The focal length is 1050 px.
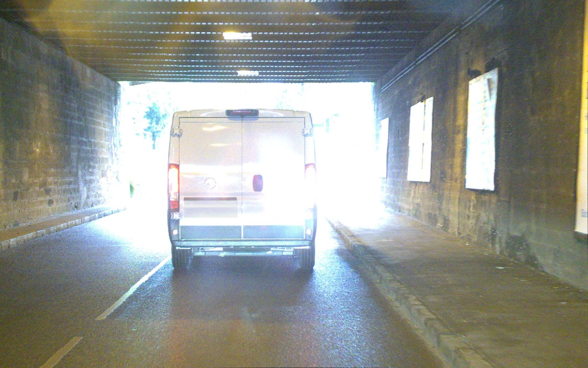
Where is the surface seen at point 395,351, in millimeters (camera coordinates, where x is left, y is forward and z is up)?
(-834, 8428, -1363)

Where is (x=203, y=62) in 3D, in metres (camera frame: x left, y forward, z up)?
(2.63, 31.19, 3.46)

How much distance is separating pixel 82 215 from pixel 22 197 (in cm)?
421

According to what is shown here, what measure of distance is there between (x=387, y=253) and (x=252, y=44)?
12391 mm

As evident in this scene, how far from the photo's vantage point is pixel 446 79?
21.8 meters

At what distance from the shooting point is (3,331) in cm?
933

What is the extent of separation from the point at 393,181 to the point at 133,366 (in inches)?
977

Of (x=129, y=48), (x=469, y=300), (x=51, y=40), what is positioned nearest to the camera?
(x=469, y=300)

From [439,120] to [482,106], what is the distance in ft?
17.9

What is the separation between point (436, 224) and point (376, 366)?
1411 centimetres

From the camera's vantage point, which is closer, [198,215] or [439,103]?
[198,215]

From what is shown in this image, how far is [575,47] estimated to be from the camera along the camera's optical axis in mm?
11846

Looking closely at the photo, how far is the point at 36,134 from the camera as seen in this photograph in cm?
2271

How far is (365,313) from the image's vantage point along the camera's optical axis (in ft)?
34.1

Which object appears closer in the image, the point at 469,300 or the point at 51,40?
the point at 469,300

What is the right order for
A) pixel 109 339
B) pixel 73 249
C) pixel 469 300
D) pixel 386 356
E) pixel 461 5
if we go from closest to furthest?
pixel 386 356 < pixel 109 339 < pixel 469 300 < pixel 73 249 < pixel 461 5

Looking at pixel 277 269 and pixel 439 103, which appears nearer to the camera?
pixel 277 269

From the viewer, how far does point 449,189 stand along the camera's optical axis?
818 inches

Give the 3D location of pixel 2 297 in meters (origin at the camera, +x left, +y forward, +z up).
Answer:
(3.25, 11.81, -1.31)

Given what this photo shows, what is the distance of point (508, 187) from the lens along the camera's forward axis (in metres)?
15.2

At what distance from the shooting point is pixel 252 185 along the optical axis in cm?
1364

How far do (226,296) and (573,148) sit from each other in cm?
422

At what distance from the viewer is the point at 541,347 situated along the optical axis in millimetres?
7709
